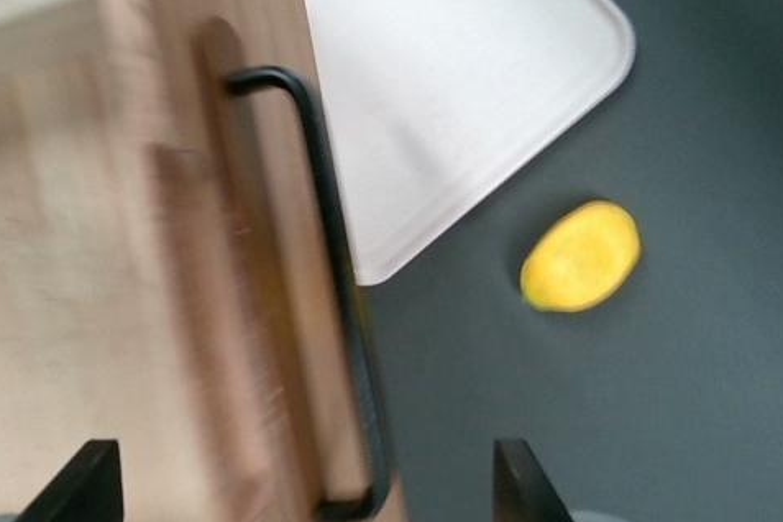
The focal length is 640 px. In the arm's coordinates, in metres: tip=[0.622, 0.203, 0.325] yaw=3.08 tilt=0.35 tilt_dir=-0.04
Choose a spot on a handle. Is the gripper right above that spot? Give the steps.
Handle: pixel (357, 314)
Where the gripper would land: (370, 374)
Gap right in the picture ≈ -0.004 m
Gap up in the picture ≈ 0.020 m
Picture right, in the arm's axes = (cos(yaw), sin(yaw)) = (cos(3.08), sin(3.08)) = (-0.998, 0.062)
Picture up, in the arm's axes = (-sin(yaw), cos(yaw)) = (-0.062, -0.998)
Move = gap right × picture right + gap up × picture up = -0.004 × (-0.998, 0.062) + 0.020 × (-0.062, -0.998) = (0.003, -0.020) m
New position = tip + move = (0.622, 0.203) + (0.003, -0.020) = (0.625, 0.183) m
Distance to move = √(0.003² + (-0.020)²) = 0.02022 m
Lined up (within 0.02 m)? 0.02022 ≥ 0.02, so no
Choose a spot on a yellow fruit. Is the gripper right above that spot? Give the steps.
Yellow fruit: pixel (586, 253)
Where the gripper would land: (370, 374)
Gap right in the picture ≈ 0.070 m
Gap up in the picture ≈ 0.000 m
Picture right, in the arm's axes = (cos(yaw), sin(yaw)) = (cos(3.08), sin(3.08)) = (-0.998, 0.062)
Picture up, in the arm's axes = (-sin(yaw), cos(yaw)) = (-0.062, -0.998)
Move = gap right × picture right + gap up × picture up = 0.070 × (-0.998, 0.062) + 0.000 × (-0.062, -0.998) = (-0.070, 0.004) m
New position = tip + move = (0.622, 0.203) + (-0.070, 0.004) = (0.552, 0.207) m
Distance to move = √((-0.070)² + 0.004²) = 0.070 m
Lined up (within 0.02 m)? 0.070 ≥ 0.02, so no
